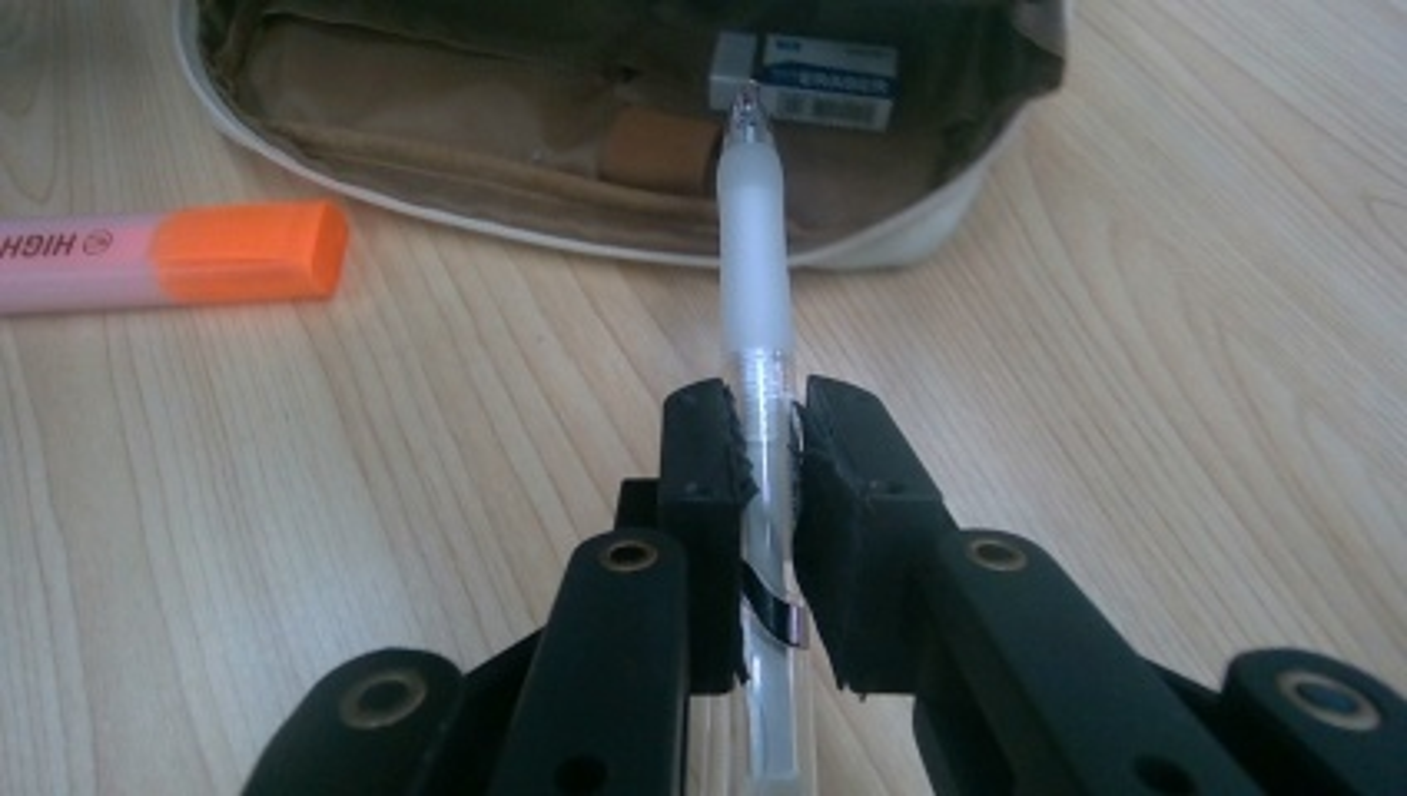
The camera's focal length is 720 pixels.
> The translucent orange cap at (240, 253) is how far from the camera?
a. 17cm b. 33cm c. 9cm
a
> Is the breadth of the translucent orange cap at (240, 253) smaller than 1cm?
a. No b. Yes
a
